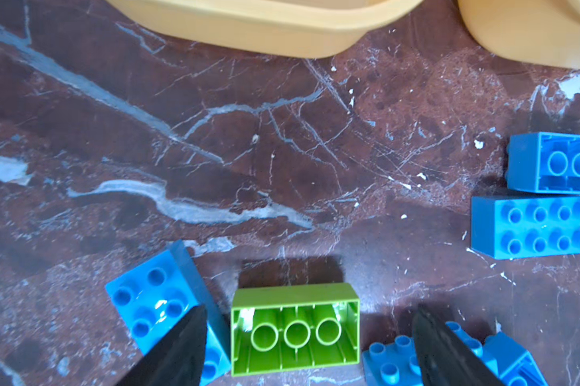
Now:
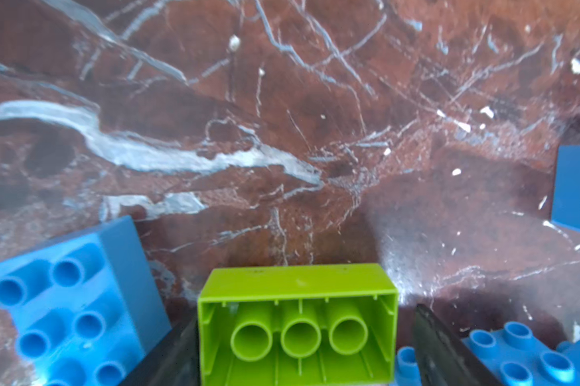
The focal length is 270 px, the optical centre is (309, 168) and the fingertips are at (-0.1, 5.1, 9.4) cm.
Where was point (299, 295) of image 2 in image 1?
[295, 304]
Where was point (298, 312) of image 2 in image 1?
[295, 316]
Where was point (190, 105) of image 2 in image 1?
[225, 179]
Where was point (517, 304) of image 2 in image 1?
[454, 309]
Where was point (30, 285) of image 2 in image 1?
[134, 290]
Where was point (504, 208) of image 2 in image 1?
[438, 240]
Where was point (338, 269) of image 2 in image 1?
[322, 286]
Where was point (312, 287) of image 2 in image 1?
[304, 298]
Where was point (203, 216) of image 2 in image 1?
[233, 253]
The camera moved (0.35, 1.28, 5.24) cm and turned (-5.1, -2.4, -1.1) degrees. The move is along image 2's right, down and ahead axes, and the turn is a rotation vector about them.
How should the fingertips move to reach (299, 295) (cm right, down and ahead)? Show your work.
In image 1: (295, 304)
Lens distortion: small, but non-square pixels can throw off triangulation
Depth by eye ≈ 8.3 cm
Right of the camera ≈ -0.3 cm
Down from the camera ≈ 3.7 cm
From the fingertips = (right, down, depth) - fingertips = (-0.3, 3.7, 8.3) - (-0.1, 5.1, 9.4) = (-0.2, -1.4, -1.1) cm
If I closed now, would that point be between the fingertips? maybe
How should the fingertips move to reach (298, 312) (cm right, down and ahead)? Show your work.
In image 1: (295, 316)
Lens distortion: small, but non-square pixels can throw off triangulation
Depth by eye ≈ 8.6 cm
Right of the camera ≈ -0.4 cm
Down from the camera ≈ 4.3 cm
From the fingertips = (right, down, depth) - fingertips = (-0.4, 4.3, 8.6) - (-0.1, 5.1, 9.4) = (-0.3, -0.8, -0.8) cm
If I closed now, would that point be between the fingertips? maybe
